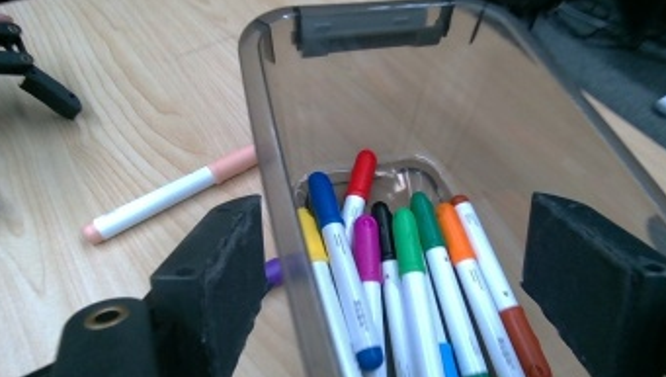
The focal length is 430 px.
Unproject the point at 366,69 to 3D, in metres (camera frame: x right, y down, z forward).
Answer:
(0.022, -0.077, 0.273)

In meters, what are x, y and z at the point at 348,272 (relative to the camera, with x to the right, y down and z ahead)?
(0.009, 0.049, 0.248)

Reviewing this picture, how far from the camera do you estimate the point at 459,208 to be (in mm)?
298

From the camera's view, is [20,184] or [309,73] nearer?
[309,73]

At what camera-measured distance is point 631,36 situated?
148.5 centimetres

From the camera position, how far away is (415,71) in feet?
0.933

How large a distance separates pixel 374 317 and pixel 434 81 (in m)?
0.163

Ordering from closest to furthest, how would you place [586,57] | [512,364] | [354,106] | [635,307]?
[635,307], [512,364], [354,106], [586,57]

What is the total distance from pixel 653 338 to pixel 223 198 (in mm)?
282

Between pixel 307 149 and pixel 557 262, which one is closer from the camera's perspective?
pixel 557 262

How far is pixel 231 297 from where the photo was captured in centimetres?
7.7

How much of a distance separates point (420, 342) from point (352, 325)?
0.041 metres

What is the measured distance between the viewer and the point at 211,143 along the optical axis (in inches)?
13.53

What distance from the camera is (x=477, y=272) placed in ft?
0.883

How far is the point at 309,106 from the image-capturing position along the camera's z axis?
0.283 m

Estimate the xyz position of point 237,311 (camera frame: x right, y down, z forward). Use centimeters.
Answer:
(-1.8, 2.3, 8.0)

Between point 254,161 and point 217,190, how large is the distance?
3.5 centimetres

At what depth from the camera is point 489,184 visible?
29.7 centimetres

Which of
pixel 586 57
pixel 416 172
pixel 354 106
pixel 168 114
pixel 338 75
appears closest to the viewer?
pixel 338 75

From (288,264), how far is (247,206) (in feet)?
0.197

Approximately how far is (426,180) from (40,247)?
0.272 metres

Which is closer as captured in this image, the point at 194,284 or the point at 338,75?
the point at 194,284

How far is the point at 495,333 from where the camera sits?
0.807ft
